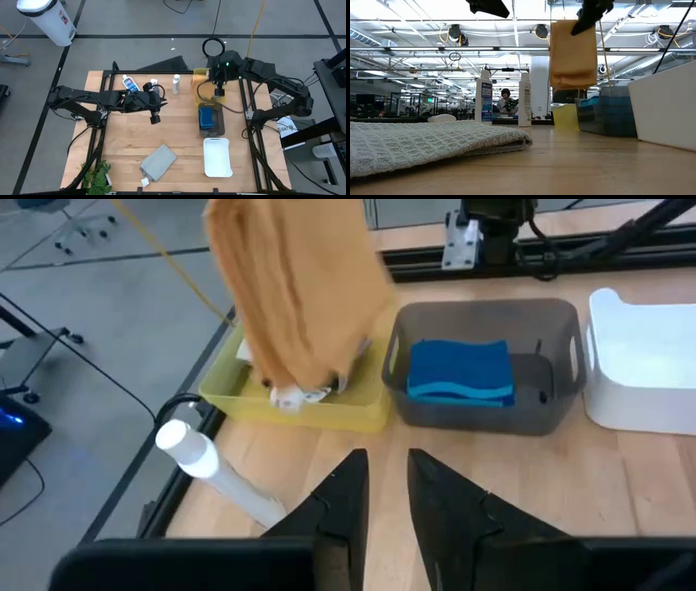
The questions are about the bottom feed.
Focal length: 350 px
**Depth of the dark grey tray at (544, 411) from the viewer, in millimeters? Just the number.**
344

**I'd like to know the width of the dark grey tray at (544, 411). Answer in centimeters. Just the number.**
20.1

